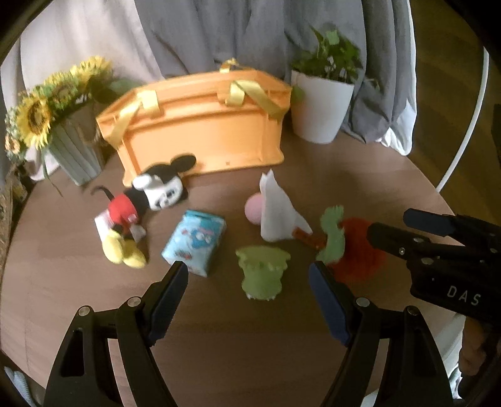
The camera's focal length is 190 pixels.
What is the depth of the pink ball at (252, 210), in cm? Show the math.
Physical size ≈ 3.6 cm
Edges: (252, 223), (254, 194)
Size in the image = √((254 − 252)² + (223 − 194)²) = 29 px
Distance = focal length × physical size / size in the image = 190 × 3.6 / 29 = 23.6 cm
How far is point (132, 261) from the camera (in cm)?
18.2
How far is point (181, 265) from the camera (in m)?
0.10
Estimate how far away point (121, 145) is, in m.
0.23
